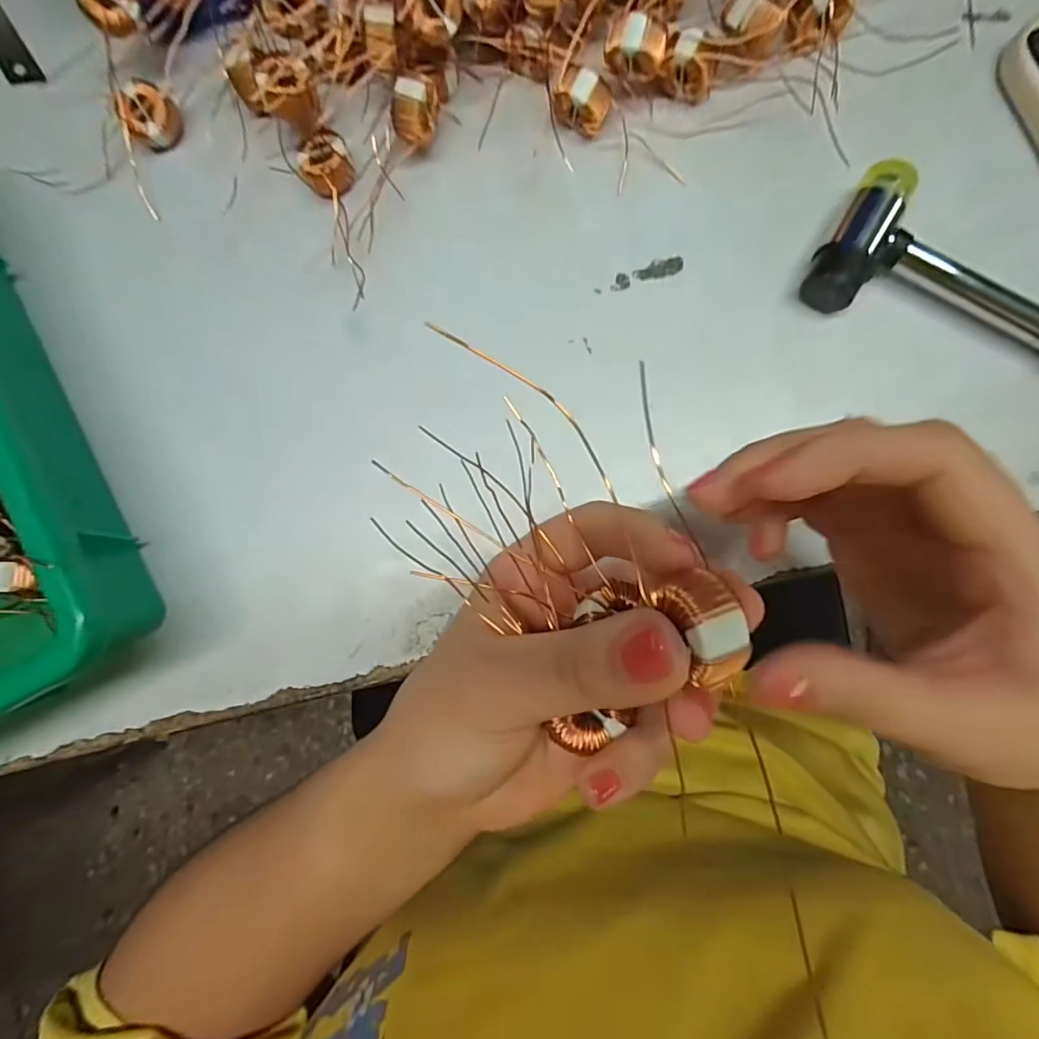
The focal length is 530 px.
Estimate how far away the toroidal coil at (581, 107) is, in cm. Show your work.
Edge pixels: (586, 66), (586, 139)
Real span ≈ 3.3 cm
Span in the image = 139 − 66 = 73 px
Distance = focal length × real span ÷ span in the image = 530 × 3.3 ÷ 73 = 24.0 cm
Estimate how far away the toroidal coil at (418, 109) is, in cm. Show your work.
Edge pixels: (422, 75), (415, 152)
Real span ≈ 3.4 cm
Span in the image = √((422 − 415)² + (152 − 75)²) = 77 px
Distance = focal length × real span ÷ span in the image = 530 × 3.4 ÷ 77 = 23.4 cm
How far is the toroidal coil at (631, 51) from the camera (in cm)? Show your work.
Edge pixels: (638, 10), (638, 82)
Real span ≈ 3.0 cm
Span in the image = 82 − 10 = 72 px
Distance = focal length × real span ÷ span in the image = 530 × 3.0 ÷ 72 = 22.1 cm
